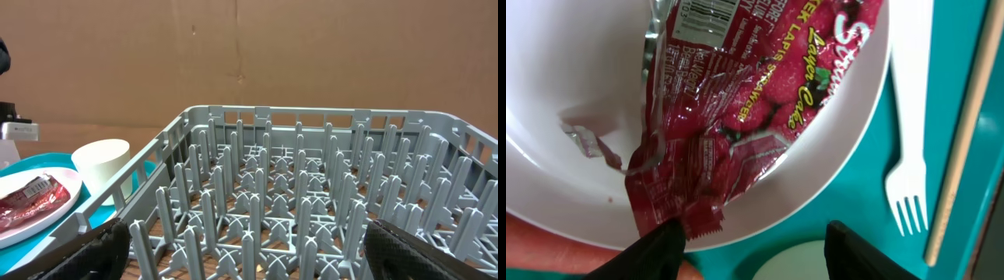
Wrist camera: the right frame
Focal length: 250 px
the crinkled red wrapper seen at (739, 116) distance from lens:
9 centimeters
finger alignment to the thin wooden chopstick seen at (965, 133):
12 centimeters right, 1 centimeter up
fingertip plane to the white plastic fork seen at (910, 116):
5 centimeters
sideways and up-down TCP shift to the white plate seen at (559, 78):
8 centimeters left, 5 centimeters up
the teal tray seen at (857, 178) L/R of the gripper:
right
